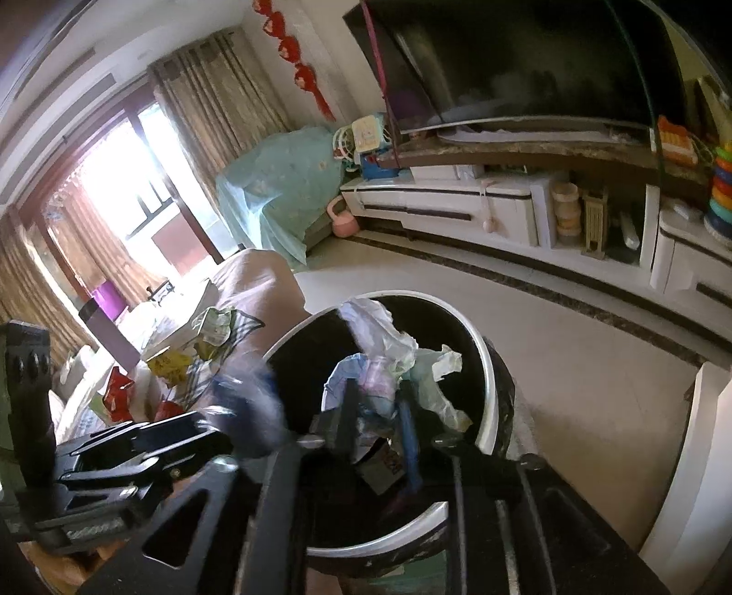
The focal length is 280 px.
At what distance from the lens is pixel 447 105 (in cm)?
86.2

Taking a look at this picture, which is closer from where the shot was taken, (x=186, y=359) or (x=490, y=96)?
(x=186, y=359)

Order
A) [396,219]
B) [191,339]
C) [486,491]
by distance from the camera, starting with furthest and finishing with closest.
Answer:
[396,219], [191,339], [486,491]

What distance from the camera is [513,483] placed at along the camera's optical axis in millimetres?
61

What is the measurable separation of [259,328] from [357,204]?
4.448ft

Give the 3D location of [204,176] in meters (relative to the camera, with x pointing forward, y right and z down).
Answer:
(1.848, -1.398, -1.154)

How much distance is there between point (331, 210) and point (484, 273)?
1.034 meters

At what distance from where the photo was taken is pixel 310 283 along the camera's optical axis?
1452 mm

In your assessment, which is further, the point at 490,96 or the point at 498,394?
the point at 490,96

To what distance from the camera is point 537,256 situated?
810 mm

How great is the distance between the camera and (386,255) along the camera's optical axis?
1374 mm

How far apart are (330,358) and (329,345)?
0.55 inches

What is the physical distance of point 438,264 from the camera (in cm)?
113.2

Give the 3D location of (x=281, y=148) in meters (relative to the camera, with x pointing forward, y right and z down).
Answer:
(1.586, -0.605, -1.116)

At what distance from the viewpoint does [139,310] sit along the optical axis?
1.674 metres

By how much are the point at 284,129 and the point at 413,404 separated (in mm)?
2743

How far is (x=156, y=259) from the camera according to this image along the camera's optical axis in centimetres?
291.2

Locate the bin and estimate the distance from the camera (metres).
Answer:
[490,366], 0.139 metres
